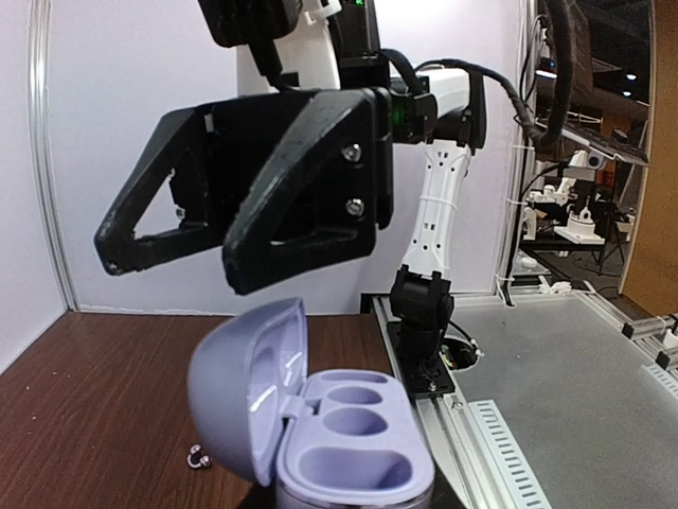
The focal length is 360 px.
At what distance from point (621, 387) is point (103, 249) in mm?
650

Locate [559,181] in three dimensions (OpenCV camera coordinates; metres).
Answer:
(0.733, -0.289, 1.064)

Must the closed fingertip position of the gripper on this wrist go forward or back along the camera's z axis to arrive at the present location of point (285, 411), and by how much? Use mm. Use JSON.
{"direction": "back", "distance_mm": 24}

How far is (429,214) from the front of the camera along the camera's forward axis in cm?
47.0

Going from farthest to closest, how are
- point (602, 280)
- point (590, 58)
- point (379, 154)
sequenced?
point (602, 280) > point (590, 58) > point (379, 154)

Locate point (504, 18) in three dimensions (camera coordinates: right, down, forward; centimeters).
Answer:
(30.9, -48.7, 54.1)

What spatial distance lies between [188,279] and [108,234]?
2.155ft

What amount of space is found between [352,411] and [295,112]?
0.109m

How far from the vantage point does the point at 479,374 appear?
502mm

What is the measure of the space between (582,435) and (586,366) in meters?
0.173

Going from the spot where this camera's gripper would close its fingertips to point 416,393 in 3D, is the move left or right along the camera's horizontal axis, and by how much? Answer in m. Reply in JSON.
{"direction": "right", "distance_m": 0.093}

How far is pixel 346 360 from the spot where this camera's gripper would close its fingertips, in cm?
46.7

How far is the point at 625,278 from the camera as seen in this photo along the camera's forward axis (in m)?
2.355

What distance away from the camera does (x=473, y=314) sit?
67.8 centimetres

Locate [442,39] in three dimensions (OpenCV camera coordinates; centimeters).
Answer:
(17.6, -42.0, 55.9)

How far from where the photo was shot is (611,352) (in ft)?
1.716

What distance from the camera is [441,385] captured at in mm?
472

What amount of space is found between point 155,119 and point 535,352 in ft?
2.686

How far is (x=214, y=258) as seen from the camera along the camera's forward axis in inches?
26.88

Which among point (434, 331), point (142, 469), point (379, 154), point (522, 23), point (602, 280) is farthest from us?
point (602, 280)

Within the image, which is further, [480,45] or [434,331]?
[480,45]

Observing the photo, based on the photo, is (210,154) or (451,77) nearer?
(210,154)

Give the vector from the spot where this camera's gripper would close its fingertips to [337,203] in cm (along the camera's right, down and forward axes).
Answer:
(-0.5, -7.5, 3.5)

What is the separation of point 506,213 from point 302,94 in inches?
26.09

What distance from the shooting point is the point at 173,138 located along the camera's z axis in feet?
0.391

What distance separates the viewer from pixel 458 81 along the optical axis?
370 mm

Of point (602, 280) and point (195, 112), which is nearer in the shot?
point (195, 112)
